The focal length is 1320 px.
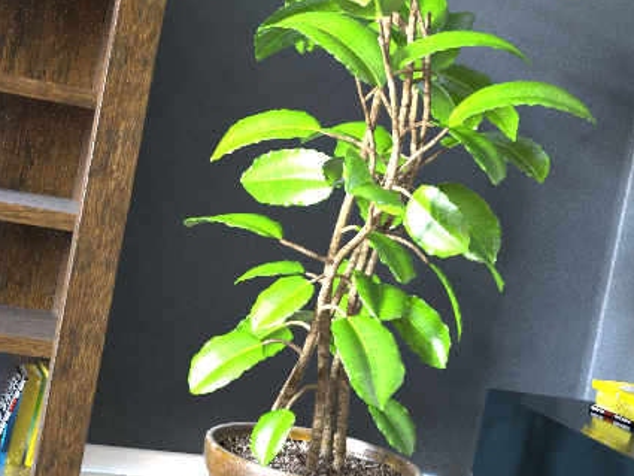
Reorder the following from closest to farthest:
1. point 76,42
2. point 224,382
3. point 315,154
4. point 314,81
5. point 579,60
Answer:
1. point 224,382
2. point 315,154
3. point 76,42
4. point 314,81
5. point 579,60

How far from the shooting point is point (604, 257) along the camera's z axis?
11.0ft

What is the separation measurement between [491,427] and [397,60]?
0.96m

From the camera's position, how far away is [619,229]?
132 inches

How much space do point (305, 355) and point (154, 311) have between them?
2.80 ft

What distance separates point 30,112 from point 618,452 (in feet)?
4.47

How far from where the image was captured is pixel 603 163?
333cm

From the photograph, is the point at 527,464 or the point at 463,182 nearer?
the point at 527,464

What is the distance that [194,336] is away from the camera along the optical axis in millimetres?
2999

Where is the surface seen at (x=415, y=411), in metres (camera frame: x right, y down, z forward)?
(0.24, 0.42, 3.23)

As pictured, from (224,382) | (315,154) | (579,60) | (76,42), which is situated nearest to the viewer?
(224,382)

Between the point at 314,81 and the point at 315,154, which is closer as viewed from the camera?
the point at 315,154

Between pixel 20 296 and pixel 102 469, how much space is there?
45 cm

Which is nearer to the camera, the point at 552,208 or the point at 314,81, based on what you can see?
the point at 314,81

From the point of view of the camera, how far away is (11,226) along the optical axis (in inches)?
109

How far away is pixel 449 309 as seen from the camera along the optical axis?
3.22 meters

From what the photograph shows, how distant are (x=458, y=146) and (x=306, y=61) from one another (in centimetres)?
44

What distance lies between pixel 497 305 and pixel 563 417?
26.5 inches

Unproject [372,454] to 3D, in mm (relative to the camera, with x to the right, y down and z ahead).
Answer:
(100, 393, 2409)

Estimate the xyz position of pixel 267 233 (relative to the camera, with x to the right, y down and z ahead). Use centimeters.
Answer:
(-8, -1, 209)

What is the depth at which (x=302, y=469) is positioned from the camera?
7.30 feet

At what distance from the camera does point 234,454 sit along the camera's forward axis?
2269mm

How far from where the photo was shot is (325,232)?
3.08 meters
